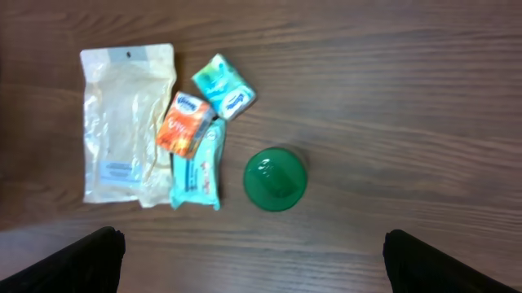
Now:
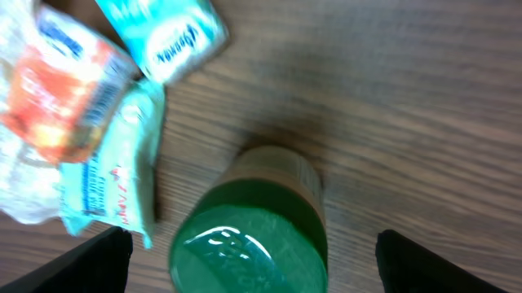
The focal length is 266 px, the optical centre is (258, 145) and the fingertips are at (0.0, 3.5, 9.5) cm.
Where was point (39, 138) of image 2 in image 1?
[176, 146]
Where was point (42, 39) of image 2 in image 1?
[178, 104]
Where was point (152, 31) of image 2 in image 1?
[225, 97]
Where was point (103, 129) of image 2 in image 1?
[199, 143]
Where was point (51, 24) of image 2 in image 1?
[182, 97]
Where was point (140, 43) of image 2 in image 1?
[219, 102]
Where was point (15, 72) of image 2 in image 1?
[165, 119]
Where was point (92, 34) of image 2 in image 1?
[199, 100]
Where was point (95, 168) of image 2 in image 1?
[193, 164]
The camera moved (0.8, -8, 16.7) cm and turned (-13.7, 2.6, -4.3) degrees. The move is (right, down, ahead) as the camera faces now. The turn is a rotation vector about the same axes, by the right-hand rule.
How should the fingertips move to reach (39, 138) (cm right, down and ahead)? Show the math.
In image 1: (176, 146)
Lens distortion: small
Corrected for the turn = (176, 146) rotated by (13.7, -2.6, 4.3) degrees = (162, 74)
Disparity in x = 162 - 39 = 123 px
Pixels from centre = 162 - 258 = -96 px
Depth = (focal length * move right - pixels from centre * move ahead) / disparity = (266 * 0.8 - (-96) * 16.7) / 123 = (212.8 - (-1603.2)) / 123 = 1816 / 123 = 14.8 cm
Right of the camera ≈ -12.4 cm
Down from the camera ≈ -0.4 cm
Offset = (right, down, depth) - fingertips = (-12.4, -0.4, 14.8) - (0.0, 3.5, 9.5) = (-12.4, -3.9, 5.3) cm
Would closing now pinch that exact spot? no
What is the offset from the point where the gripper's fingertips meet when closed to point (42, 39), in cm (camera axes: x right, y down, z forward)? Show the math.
In image 1: (178, 104)
Lens distortion: small
Corrected for the turn = (178, 104) rotated by (13.7, -2.6, 4.3) degrees = (164, 27)
Disparity in x = 164 - 42 = 122 px
Pixels from centre = 164 - 258 = -94 px
Depth = (focal length * move right - pixels from centre * move ahead) / disparity = (266 * 0.8 - (-94) * 16.7) / 122 = (212.8 - (-1569.8)) / 122 = 1782.6 / 122 = 14.6 cm
Right of the camera ≈ -12.1 cm
Down from the camera ≈ -5.9 cm
Offset = (right, down, depth) - fingertips = (-12.1, -5.9, 14.6) - (0.0, 3.5, 9.5) = (-12.1, -9.4, 5.1) cm
Would closing now pinch that exact spot? no
